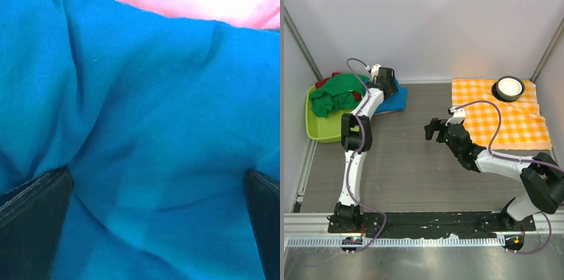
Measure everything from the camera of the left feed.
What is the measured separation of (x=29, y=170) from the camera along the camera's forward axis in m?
0.132

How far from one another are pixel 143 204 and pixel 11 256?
0.065m

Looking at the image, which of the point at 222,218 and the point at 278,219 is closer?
the point at 278,219

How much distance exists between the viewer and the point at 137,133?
0.452 feet

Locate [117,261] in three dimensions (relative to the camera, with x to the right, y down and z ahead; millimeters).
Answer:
(-11, 60, 151)

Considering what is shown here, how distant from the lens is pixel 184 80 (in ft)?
0.443

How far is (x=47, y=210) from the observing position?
0.122 m

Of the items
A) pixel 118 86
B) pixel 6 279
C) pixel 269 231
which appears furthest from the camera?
pixel 118 86

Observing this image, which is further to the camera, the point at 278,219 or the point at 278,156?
the point at 278,156

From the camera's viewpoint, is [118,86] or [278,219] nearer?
[278,219]

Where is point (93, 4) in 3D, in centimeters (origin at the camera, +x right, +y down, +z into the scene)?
(-1.9, -5.7, 12.8)

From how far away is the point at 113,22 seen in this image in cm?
12.9

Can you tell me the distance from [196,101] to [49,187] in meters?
0.072

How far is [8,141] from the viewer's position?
0.124m

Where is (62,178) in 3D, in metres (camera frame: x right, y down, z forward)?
(-0.034, 0.017, 0.138)

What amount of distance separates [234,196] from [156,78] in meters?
0.068

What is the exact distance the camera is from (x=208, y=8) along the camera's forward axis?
15.2 centimetres

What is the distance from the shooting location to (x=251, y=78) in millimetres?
135

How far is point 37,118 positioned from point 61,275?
7.3cm

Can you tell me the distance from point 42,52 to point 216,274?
0.128 metres

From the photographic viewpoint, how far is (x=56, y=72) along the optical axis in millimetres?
125

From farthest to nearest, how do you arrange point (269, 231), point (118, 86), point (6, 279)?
point (118, 86) > point (269, 231) > point (6, 279)

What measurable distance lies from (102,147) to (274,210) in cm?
7.6
